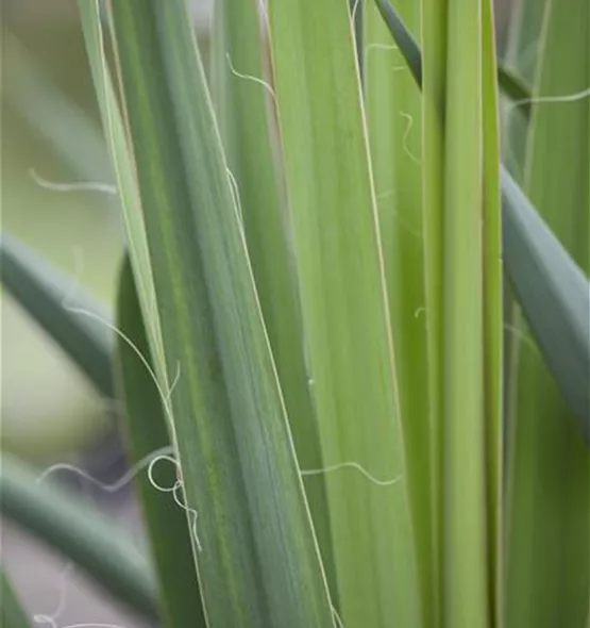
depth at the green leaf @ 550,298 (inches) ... 15.6
